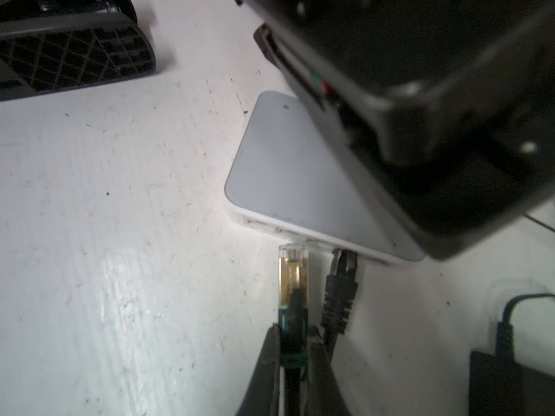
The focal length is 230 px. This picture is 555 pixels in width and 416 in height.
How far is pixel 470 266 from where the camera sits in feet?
0.42

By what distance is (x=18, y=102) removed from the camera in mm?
134

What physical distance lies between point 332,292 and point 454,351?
0.07 metres

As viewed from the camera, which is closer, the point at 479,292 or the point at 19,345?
the point at 19,345

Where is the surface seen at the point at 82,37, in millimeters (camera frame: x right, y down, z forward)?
(-95, -78, 120)

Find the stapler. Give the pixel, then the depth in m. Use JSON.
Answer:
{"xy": [58, 47], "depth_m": 0.121}

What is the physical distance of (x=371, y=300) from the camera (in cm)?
11.9

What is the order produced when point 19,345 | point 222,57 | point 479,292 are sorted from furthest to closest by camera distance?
point 222,57 > point 479,292 > point 19,345

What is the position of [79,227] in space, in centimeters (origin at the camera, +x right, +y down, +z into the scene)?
(-9.3, 0.9, 11.8)

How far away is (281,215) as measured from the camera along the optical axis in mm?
116

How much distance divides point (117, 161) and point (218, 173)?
0.05 metres

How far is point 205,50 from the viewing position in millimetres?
157

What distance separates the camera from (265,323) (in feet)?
0.37

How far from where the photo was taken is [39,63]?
0.406ft

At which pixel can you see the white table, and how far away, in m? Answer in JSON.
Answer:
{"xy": [105, 252], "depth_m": 0.115}

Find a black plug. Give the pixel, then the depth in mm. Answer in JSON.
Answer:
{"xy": [341, 281], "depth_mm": 114}

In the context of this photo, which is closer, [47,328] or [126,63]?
[47,328]

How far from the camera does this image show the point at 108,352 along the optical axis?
104 millimetres

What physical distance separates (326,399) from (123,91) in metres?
0.17

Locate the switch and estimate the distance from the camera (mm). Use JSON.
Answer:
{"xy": [299, 169], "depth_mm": 124}

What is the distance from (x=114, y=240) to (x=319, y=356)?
4.12 inches
